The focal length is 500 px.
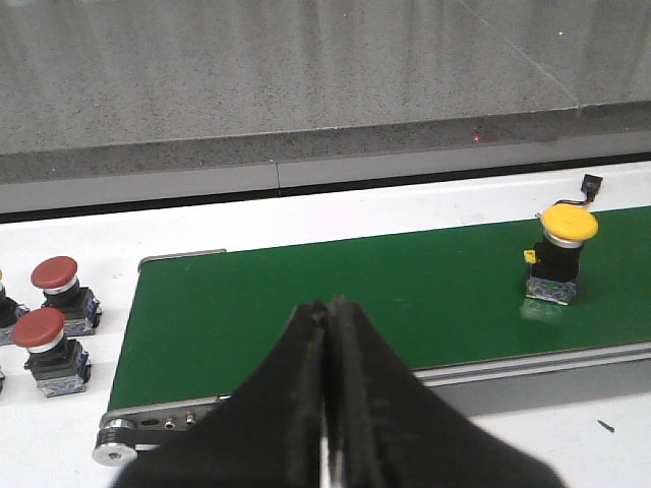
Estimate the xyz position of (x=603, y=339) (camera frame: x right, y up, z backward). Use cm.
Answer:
(20.3, -8.6, -36.9)

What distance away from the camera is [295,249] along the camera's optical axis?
1.515 ft

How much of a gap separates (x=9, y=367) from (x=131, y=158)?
0.250 meters

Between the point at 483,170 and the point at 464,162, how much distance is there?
33 millimetres

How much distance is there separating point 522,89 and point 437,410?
0.660 metres

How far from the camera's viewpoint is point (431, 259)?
17.45 inches

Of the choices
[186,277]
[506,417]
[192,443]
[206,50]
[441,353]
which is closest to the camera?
[192,443]

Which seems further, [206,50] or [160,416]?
[206,50]

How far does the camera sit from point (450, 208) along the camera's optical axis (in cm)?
61.3

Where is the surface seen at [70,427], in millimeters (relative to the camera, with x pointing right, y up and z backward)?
(-206, -166, -406)

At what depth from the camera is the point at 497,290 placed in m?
0.412

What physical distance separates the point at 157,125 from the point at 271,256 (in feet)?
0.847

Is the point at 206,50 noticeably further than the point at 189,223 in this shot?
Yes

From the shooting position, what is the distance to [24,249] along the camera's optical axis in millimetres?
578

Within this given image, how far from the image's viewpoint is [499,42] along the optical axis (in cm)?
79.8

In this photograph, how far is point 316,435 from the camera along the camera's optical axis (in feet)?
0.246

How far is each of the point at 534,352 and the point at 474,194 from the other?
30.2cm

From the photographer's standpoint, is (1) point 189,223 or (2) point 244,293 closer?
(2) point 244,293

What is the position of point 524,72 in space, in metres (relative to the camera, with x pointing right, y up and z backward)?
(0.275, 0.207, -0.699)

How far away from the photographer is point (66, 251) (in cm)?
57.5

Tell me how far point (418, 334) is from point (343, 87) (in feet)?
1.315

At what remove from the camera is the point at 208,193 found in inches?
25.19

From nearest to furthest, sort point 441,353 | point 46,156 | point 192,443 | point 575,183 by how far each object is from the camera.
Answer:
point 192,443, point 441,353, point 46,156, point 575,183
